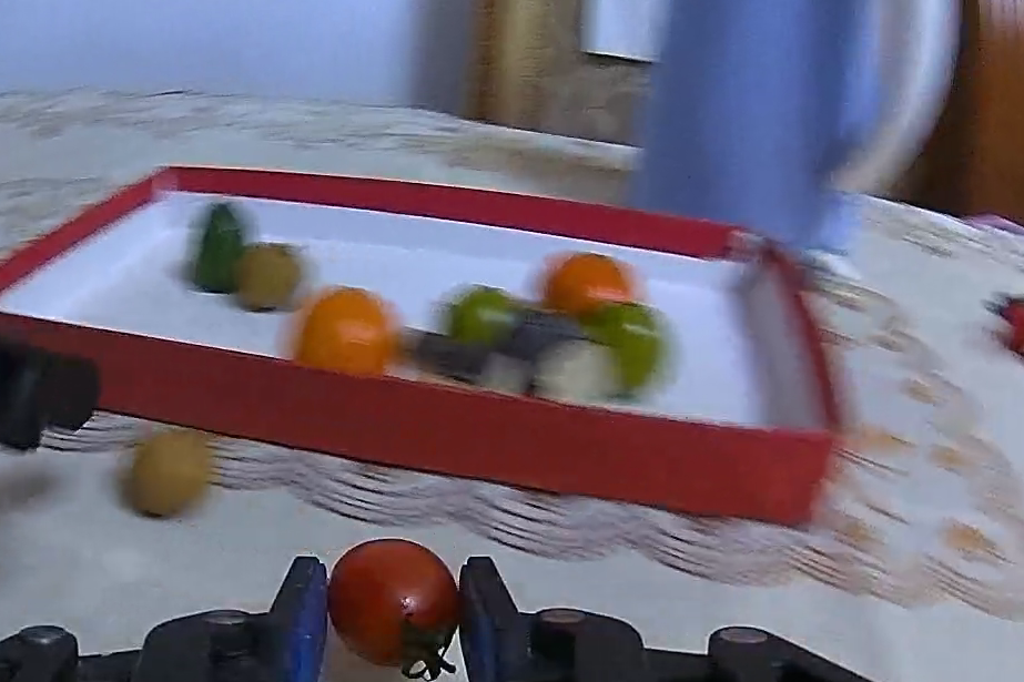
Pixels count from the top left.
Sweeping sideways from the photo's centre, which direction gets you to the orange at (347, 328) before you hit the edge, right or left?
[a] right [b] left
[b]
Reading the image line by line, starting at the top like a page of text, which of the red tomato at (391, 593) or the orange at (347, 328) comes later?
[a] the red tomato [b] the orange
[a]
When rendering a z-buffer whose values increase with distance from the camera, which has the larger value, the red tomato at (391, 593) or the orange at (347, 328)?
[a] the red tomato [b] the orange
[b]
Looking from the camera, on which side of the small yellow fruit at (169, 474) would you fail to find the orange at (347, 328), right or left?
[a] left [b] right
[a]
With a dark bar growing down from the image's top, would the red tomato at (391, 593) stay uncovered longer than the orange at (347, 328)?
[a] yes [b] no
[a]
